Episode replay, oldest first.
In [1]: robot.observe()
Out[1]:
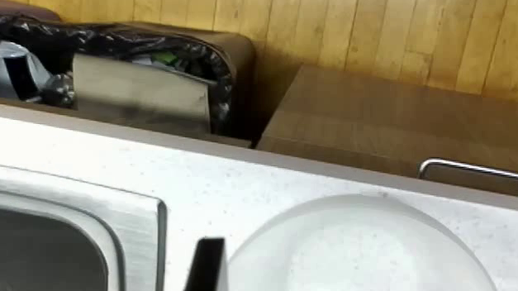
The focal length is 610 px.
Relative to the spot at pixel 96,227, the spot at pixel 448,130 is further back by 37.3 cm.
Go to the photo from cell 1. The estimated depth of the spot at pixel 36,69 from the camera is 89.6 cm.
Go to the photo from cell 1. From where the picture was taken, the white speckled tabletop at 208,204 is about 47.4 cm away.
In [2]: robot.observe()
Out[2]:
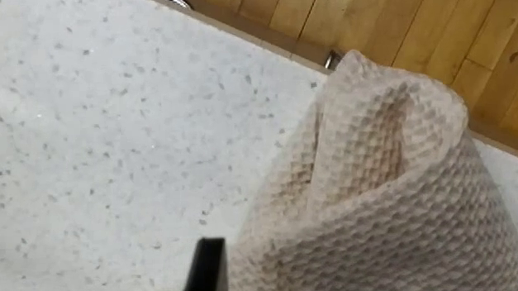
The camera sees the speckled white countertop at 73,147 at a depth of 25.7 cm.
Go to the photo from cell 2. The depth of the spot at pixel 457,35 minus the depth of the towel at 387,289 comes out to 81.6 cm.
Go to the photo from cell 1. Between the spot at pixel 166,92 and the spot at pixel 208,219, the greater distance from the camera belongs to the spot at pixel 166,92.
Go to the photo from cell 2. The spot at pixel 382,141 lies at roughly 23.3 cm from the camera.
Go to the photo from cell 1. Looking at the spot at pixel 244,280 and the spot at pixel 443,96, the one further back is the spot at pixel 443,96.
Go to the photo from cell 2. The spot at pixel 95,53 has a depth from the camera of 24.8 cm.
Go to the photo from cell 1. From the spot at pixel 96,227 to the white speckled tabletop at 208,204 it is 9.3 cm.
